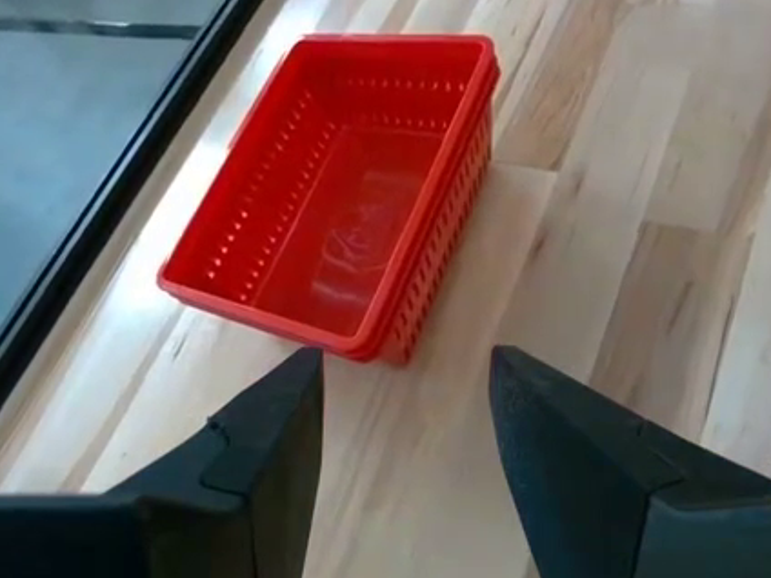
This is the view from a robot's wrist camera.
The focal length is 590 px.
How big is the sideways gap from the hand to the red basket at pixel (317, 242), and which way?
Left 34mm
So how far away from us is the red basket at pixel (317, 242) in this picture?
318mm
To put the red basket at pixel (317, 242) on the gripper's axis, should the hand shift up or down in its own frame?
Down
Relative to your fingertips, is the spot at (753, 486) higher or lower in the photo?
Lower
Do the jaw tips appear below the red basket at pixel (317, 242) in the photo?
Yes
